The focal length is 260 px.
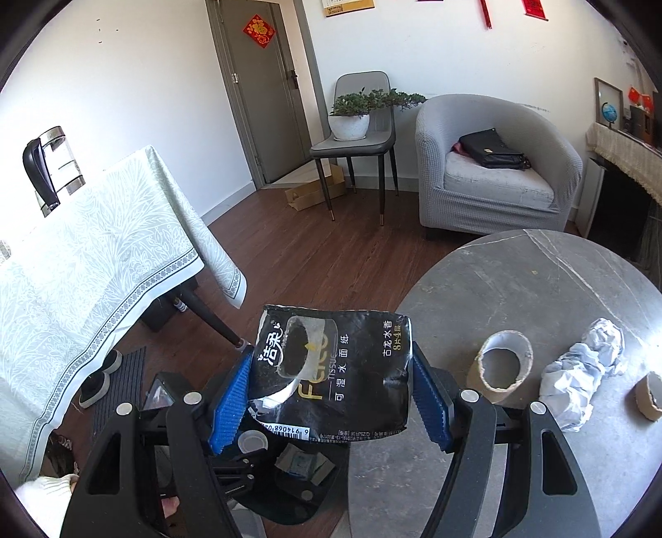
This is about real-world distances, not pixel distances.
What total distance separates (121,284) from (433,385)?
0.522 meters

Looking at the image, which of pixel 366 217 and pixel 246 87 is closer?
pixel 366 217

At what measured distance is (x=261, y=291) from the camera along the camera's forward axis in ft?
3.564

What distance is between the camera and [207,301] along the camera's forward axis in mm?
1098

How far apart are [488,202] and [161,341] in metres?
1.497

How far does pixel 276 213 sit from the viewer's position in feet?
5.537

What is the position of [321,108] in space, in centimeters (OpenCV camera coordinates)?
(-5.8, -114.6, 142.7)

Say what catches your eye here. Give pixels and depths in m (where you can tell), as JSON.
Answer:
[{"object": "cloth-covered table", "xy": [82, 268]}, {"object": "armchair", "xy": [498, 185], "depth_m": 0.750}, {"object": "round grey marble table", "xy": [516, 290], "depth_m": 0.200}, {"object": "black tissue wrapper", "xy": [331, 368], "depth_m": 0.099}, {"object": "bin", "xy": [289, 505]}, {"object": "lid", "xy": [253, 443], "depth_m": 0.271}]

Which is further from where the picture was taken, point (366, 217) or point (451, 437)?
point (366, 217)

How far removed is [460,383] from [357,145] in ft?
3.876

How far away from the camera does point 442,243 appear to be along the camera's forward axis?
1100mm

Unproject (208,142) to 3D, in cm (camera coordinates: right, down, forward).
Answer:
(-95.1, -106.7, 161.4)

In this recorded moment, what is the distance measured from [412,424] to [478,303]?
0.123m

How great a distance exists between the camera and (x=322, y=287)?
1.033 m

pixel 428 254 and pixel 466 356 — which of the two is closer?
pixel 466 356

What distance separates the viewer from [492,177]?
30.15 inches

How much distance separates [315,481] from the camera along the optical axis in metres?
0.462

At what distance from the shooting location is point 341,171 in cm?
161.4
